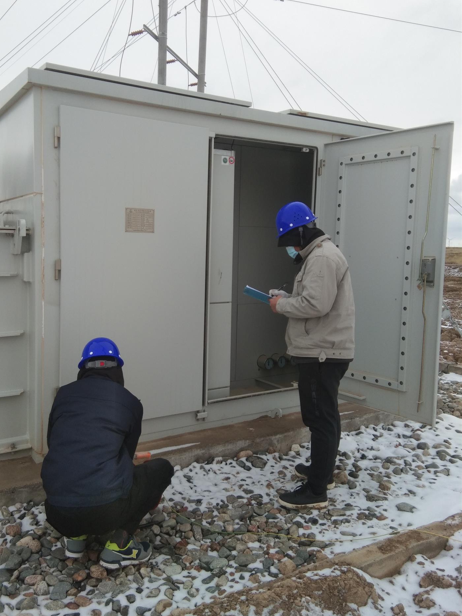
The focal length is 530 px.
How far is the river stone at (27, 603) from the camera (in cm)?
235.4
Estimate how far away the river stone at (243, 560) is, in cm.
272.5
